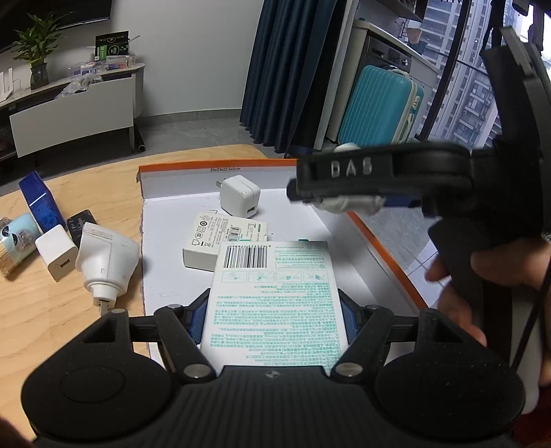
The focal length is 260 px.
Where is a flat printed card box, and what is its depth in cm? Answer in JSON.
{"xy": [273, 299], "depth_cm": 12.1}
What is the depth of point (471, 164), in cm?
7.5
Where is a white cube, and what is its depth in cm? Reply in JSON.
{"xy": [57, 257], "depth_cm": 18.1}
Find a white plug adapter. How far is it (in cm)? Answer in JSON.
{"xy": [106, 261], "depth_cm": 17.5}
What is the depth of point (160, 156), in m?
0.39
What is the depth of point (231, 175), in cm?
32.5
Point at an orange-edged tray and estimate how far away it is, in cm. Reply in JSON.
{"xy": [350, 244], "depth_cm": 28.6}
